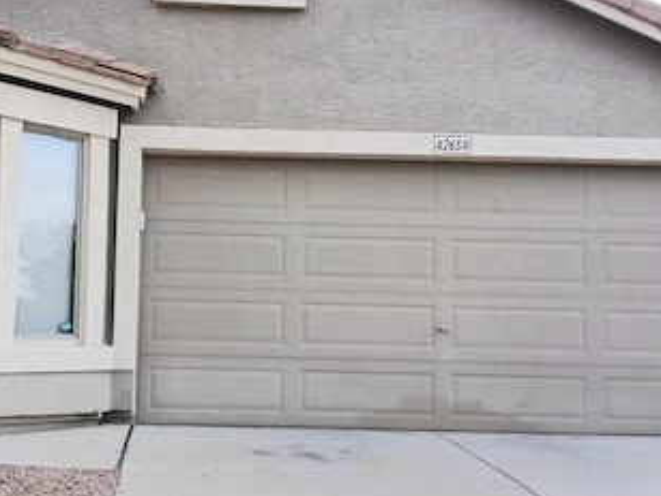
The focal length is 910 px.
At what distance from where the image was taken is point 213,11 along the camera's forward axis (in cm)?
909

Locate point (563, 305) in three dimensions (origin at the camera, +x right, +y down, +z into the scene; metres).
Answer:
(2.29, 0.59, 9.51)

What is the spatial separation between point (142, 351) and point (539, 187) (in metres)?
4.32

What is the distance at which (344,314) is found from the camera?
9190 mm

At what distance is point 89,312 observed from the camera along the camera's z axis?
8.26 metres

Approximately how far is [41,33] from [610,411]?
683 cm

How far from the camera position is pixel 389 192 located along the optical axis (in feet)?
30.8

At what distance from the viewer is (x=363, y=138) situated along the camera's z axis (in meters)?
9.17

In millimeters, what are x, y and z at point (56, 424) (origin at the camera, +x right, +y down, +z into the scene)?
(-2494, 1609, 8026)

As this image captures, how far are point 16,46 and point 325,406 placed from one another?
178 inches

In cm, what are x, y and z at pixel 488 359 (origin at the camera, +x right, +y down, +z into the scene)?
(154, 112, 938)

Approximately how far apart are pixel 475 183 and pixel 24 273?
15.0 feet

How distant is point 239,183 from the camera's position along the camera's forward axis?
9144 millimetres

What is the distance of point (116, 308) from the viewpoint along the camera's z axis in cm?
856

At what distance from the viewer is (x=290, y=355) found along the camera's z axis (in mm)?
9073

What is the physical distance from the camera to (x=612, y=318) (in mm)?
9562
